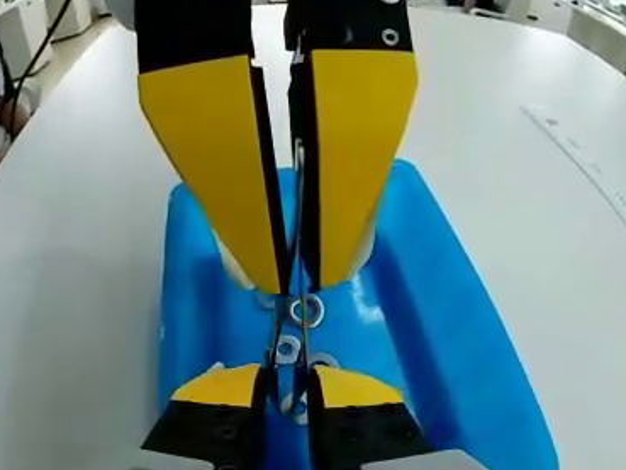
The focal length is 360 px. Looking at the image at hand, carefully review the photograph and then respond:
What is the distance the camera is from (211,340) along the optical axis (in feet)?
0.522

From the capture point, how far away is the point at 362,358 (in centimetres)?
16.0

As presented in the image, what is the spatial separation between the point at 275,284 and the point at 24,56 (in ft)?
11.605

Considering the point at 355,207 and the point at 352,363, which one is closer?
the point at 355,207

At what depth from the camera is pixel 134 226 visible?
21.1cm

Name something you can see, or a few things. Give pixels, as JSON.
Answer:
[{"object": "washers", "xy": [304, 309]}]

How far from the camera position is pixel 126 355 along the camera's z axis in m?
0.155

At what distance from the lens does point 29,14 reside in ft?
6.413

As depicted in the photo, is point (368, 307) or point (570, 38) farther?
point (570, 38)

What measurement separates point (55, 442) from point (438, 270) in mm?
200

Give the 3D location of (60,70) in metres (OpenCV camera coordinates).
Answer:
(-2.121, -1.351, 2.232)

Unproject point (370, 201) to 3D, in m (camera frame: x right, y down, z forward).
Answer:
(0.011, -0.006, 0.068)

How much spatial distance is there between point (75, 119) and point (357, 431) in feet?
1.247

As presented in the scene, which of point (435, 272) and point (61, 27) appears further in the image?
point (61, 27)

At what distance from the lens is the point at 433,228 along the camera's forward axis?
6.21 inches

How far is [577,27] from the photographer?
74.60 inches

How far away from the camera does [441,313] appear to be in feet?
0.501

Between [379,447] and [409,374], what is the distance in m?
0.096
